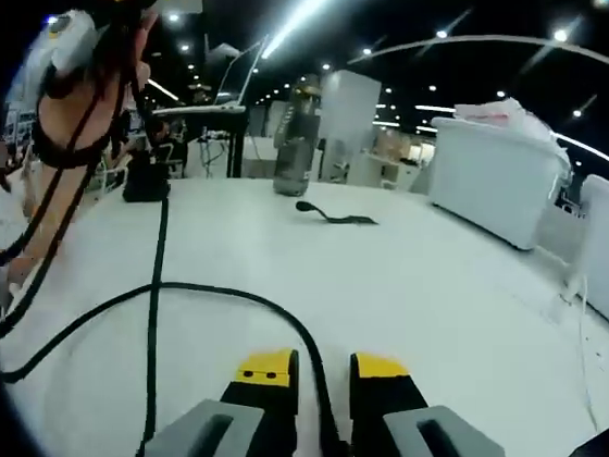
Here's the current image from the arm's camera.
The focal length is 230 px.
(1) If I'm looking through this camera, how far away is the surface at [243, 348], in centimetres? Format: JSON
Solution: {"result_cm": 12.2}
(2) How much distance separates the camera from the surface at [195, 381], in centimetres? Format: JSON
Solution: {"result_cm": 9.3}
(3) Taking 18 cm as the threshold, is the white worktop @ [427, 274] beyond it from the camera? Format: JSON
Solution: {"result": true}
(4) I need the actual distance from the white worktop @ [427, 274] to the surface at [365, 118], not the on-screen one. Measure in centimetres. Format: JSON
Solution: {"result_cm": 525.5}
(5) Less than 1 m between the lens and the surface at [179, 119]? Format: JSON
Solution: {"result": true}
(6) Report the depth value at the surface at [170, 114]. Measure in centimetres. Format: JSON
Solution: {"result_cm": 50.4}
